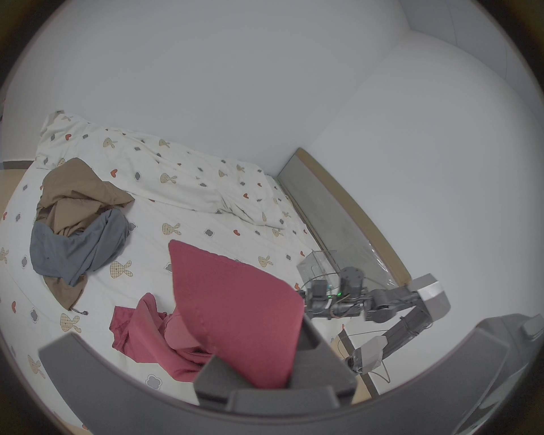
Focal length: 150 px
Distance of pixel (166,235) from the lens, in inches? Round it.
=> Approx. 20 in.
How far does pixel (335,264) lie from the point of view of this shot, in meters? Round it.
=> Approx. 1.01 m.
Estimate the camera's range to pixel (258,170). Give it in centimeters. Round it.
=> Approx. 124 cm.
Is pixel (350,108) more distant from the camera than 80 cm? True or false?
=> True.
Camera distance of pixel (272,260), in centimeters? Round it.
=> Approx. 76 cm.
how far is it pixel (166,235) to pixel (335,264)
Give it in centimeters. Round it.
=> Approx. 106 cm.
